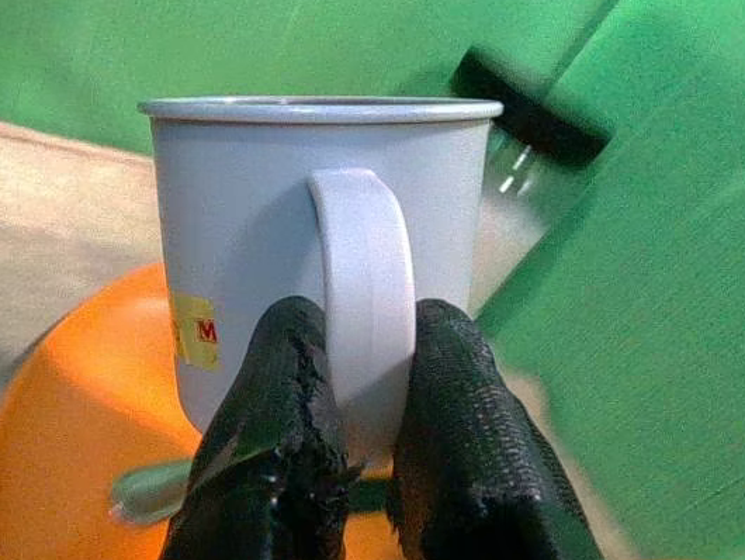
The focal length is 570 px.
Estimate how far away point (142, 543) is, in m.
0.171
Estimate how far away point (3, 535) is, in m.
0.152
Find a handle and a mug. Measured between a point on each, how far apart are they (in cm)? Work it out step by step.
Handle: at (368, 282), depth ≈ 7.7 cm
Mug: at (338, 201), depth ≈ 8.8 cm
Difference across the image ≈ 1.3 cm
Depth difference = 8.8 − 7.7 = 1.1 cm
Distance = √(difference across the image² + depth difference²) = √(1.3² + 1.1²) = 1.7 cm
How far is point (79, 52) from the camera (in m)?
0.303
